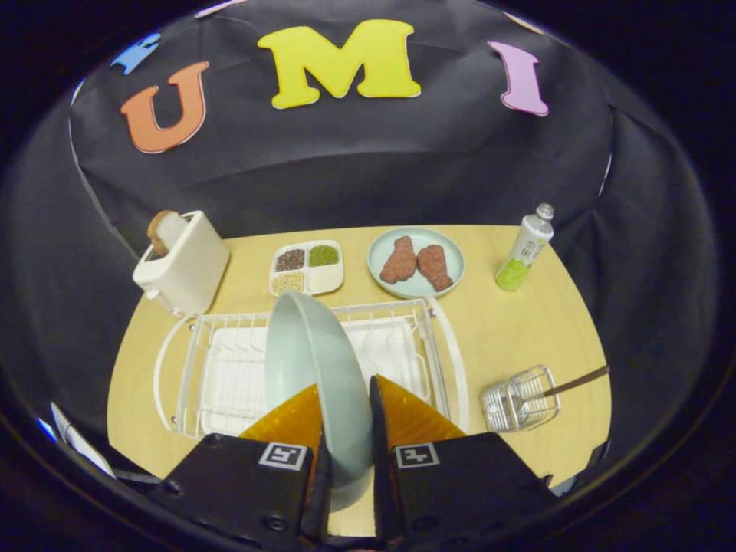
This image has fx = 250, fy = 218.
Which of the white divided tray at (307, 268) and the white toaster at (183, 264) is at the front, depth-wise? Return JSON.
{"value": "white toaster"}

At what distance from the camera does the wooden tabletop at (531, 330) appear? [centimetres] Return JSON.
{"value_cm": 40.4}

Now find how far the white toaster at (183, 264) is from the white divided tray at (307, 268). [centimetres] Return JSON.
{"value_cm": 26.8}

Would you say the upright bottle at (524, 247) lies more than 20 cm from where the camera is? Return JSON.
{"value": true}

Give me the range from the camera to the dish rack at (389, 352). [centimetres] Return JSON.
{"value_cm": 38.8}

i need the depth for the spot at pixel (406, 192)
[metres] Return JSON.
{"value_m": 0.666}

